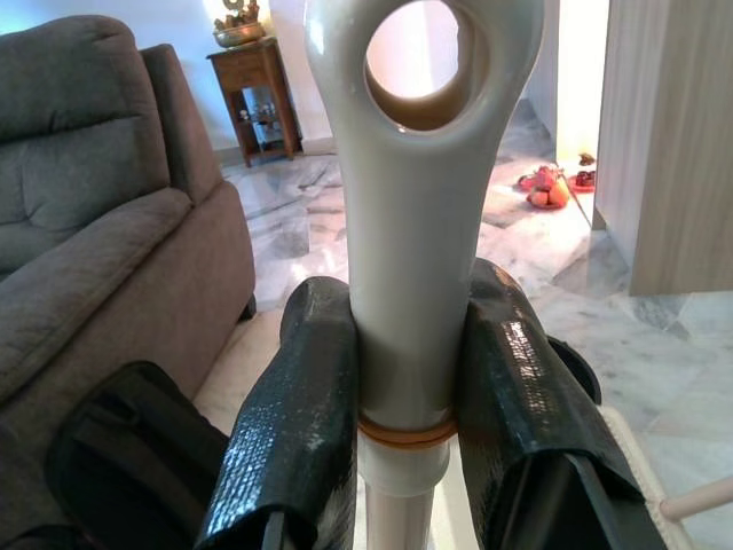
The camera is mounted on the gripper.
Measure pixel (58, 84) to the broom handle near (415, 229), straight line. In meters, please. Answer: Best guess: 1.170 m.
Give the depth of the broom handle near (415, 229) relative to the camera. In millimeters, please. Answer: Close to 66 mm.
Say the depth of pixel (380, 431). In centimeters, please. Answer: Looks like 8.8 cm.
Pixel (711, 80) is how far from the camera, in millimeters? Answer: About 949 mm.
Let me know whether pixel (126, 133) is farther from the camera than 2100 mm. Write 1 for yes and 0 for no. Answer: 0
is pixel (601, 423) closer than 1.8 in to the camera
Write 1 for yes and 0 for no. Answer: 0
